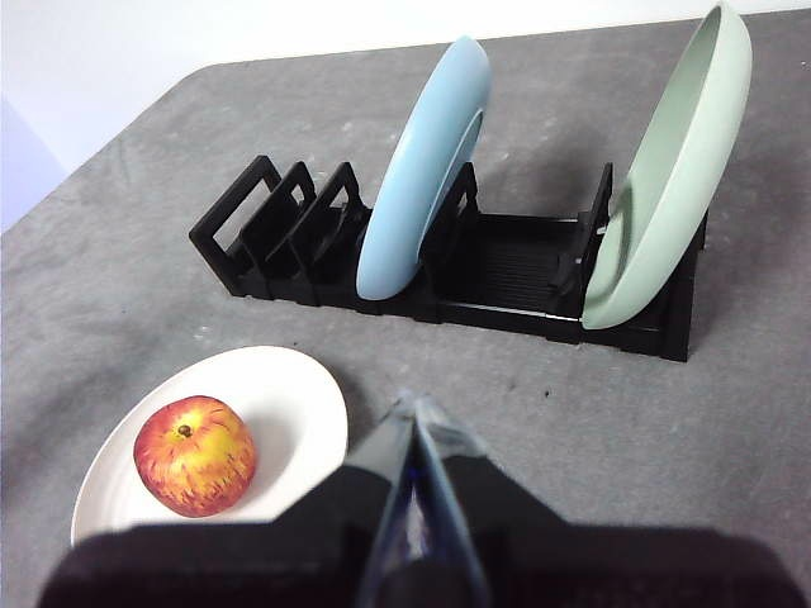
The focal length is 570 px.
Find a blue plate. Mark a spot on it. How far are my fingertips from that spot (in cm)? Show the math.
Where the fingertips would meet: at (414, 412), depth ≈ 13.4 cm
Blue plate: at (425, 164), depth ≈ 33.0 cm
Ahead = object depth - fingertip depth = 33.0 - 13.4 = 19.6 cm
Right of the fingertips ≈ 0.6 cm
Down from the fingertips ≈ -10.6 cm
Distance = √(ahead² + right² + down²) = √(19.6² + 0.6² + (-10.6)²) = 22.3 cm
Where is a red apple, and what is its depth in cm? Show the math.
Location: (195, 454)
Opposite edges: (153, 413), (238, 498)
Apparent size = √((238 - 153)² + (498 - 413)²) = 120 px
Physical size ≈ 7.9 cm
Depth = focal length · physical size / apparent size = 570 · 7.9 / 120 = 37.5 cm
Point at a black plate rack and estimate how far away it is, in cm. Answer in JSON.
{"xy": [507, 272], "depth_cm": 46.5}
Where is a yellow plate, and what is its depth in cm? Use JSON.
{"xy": [290, 407], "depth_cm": 42.6}
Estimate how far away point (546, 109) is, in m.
0.618
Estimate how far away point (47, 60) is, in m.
1.149
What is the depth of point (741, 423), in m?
0.336
